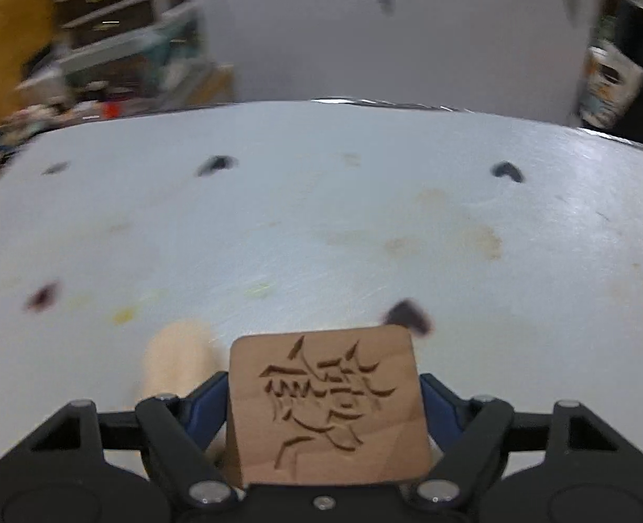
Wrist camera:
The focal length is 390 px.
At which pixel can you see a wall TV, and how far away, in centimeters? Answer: There isn't a wall TV in this view.
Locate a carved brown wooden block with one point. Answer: column 326, row 407
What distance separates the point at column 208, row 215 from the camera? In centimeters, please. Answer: It's about 28.9 cm away.
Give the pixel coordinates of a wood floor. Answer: I can't find the wood floor in this picture.
